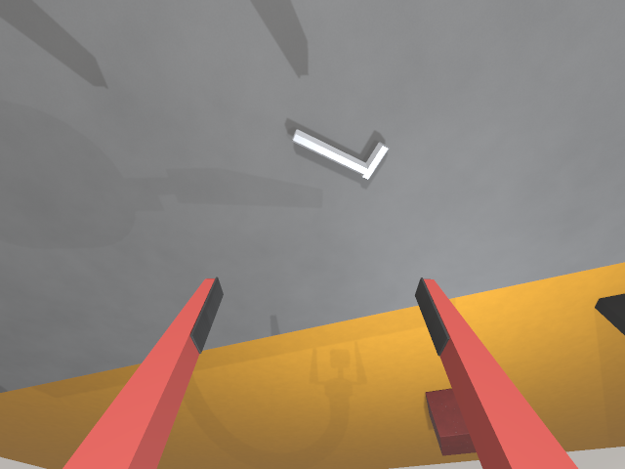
Left or right: where is point (13, 304) relative to the jaws?
1) left
2) right
1)
how far do I still have to push forward to be even with the hex key
1) 8.0 centimetres
2) 3.8 centimetres
1)
How far ahead of the fingertips, in the direction they point, is point (13, 304)?
1) 12.3 centimetres
2) 7.8 centimetres
3) 19.1 centimetres
2)
side-to-side offset of the hex key from fingertips
(Unit: cm)
right: 1.6 centimetres
How far are the tips of the gripper jaws from point (122, 178)?
1) 10.0 centimetres
2) 17.3 centimetres
3) 5.8 centimetres
2)
In which lateral direction, left or right, does point (6, 213) sit relative to the gripper?
1) right
2) left
2)
If we only count the gripper's forward direction, how far is point (6, 213) from the fingertips?
1) 8.0 centimetres
2) 5.7 centimetres
1)
